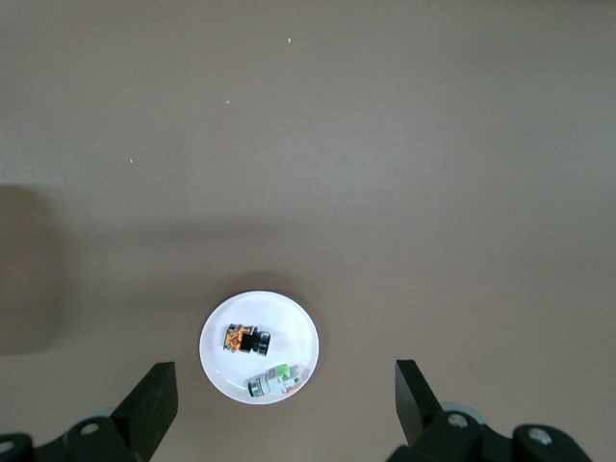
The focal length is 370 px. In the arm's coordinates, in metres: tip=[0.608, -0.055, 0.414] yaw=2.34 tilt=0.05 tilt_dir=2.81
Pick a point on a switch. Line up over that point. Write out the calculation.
Switch: pixel (247, 340)
Spot straight below the gripper: (288, 246)
Error right in the image ≈ -0.063 m
Error up in the image ≈ -0.137 m
Image right, in the arm's axes = (cos(yaw), sin(yaw)) = (cos(2.34), sin(2.34)) = (-0.696, 0.718)
Image up, in the arm's axes = (-sin(yaw), cos(yaw)) = (-0.718, -0.696)
Move = error right × image right + error up × image up = -0.063 × (-0.696, 0.718) + (-0.137) × (-0.718, -0.696) = (0.142, 0.050) m
Goal = tip + move = (0.608, -0.055) + (0.142, 0.050) = (0.750, -0.005) m
Distance to move = √(0.142² + 0.050²) = 0.151 m
Lined up before moving (within 0.02 m)? 0.151 ≥ 0.02, so no
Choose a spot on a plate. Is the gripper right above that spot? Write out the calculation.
Plate: pixel (289, 322)
Spot straight below the gripper: (288, 246)
Error right in the image ≈ 0.000 m
Error up in the image ≈ -0.121 m
Image right, in the arm's axes = (cos(yaw), sin(yaw)) = (cos(2.34), sin(2.34)) = (-0.696, 0.718)
Image up, in the arm's axes = (-sin(yaw), cos(yaw)) = (-0.718, -0.696)
Move = error right × image right + error up × image up = 0.000 × (-0.696, 0.718) + (-0.121) × (-0.718, -0.696) = (0.087, 0.084) m
Goal = tip + move = (0.608, -0.055) + (0.087, 0.084) = (0.695, 0.029) m
Distance to move = √(0.087² + 0.084²) = 0.121 m
Lined up (within 0.02 m)? 0.121 ≥ 0.02, so no
